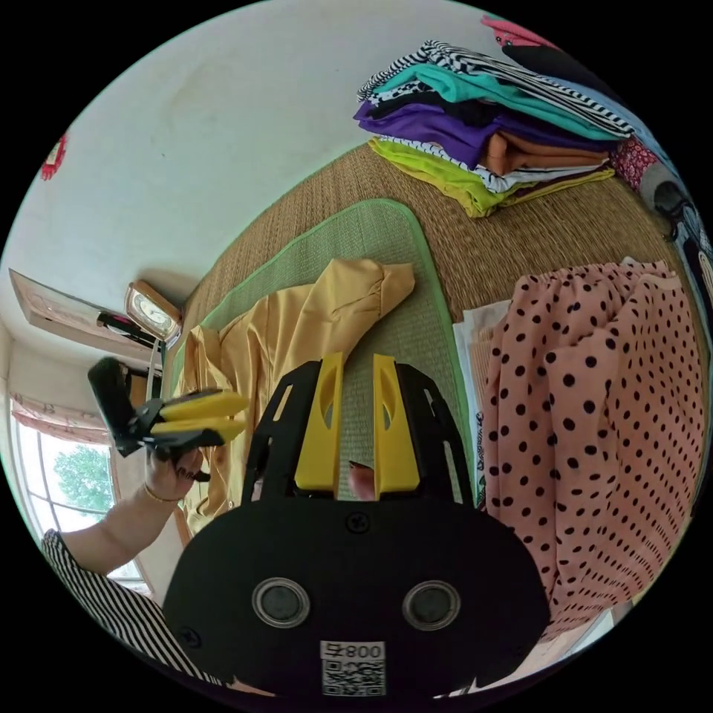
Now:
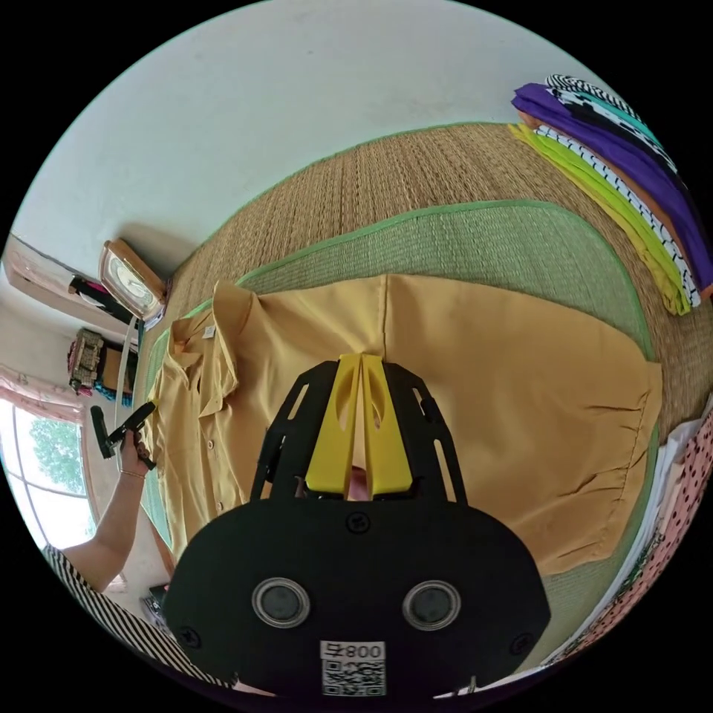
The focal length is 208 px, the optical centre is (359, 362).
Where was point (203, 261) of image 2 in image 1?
[205, 289]
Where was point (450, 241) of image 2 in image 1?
[303, 252]
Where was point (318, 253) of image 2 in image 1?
[256, 275]
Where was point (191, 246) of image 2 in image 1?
[196, 280]
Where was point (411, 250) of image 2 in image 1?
[288, 263]
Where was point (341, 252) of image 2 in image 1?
[265, 272]
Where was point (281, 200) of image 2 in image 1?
[244, 244]
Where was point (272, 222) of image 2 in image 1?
[239, 260]
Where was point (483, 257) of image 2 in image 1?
[314, 255]
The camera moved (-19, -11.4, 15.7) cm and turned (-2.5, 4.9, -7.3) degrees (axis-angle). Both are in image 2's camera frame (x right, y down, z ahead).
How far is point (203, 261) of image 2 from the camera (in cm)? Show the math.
In image 1: (205, 289)
Lens distortion: too large to triangulate
Depth ~ 41.1 cm
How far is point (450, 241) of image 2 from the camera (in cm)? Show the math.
In image 1: (303, 252)
Lens distortion: too large to triangulate
Depth ~ 16.8 cm
